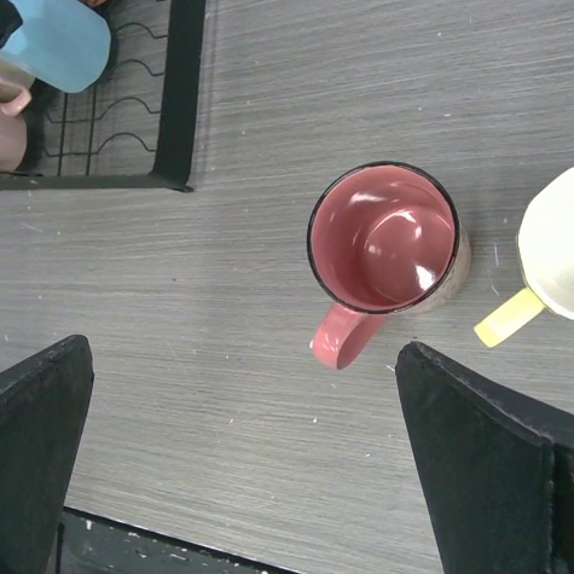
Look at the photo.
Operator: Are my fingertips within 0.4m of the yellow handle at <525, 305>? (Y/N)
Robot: Y
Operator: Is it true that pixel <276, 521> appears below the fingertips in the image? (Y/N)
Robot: Y.
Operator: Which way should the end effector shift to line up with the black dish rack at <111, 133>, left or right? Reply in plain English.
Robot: The black dish rack at <111, 133> lies to the gripper's left.
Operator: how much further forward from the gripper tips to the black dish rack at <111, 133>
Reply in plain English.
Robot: For the fingertips to be even with the black dish rack at <111, 133>, the arm must advance 14.5in.
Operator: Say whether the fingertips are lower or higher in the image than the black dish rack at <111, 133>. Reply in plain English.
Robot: The fingertips are lower in the image.
